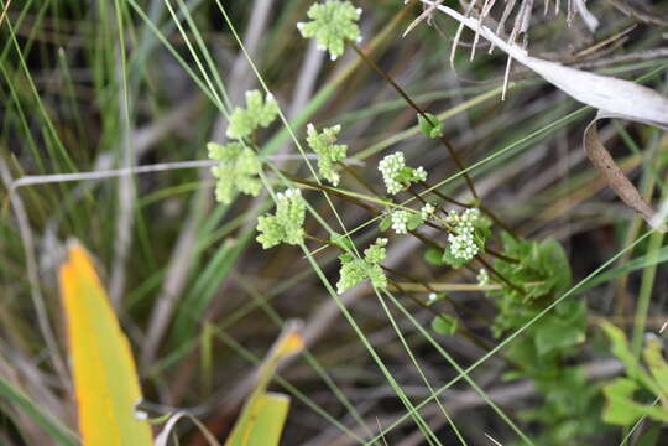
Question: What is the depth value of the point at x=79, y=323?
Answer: 411 mm, roughly.

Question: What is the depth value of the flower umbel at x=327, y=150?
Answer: 345 mm, roughly.

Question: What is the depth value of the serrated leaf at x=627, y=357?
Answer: 327 mm, roughly.

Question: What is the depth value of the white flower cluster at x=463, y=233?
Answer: 357 mm, roughly.

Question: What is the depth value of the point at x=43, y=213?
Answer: 522 mm, roughly.

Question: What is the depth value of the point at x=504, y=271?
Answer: 400 mm, roughly.

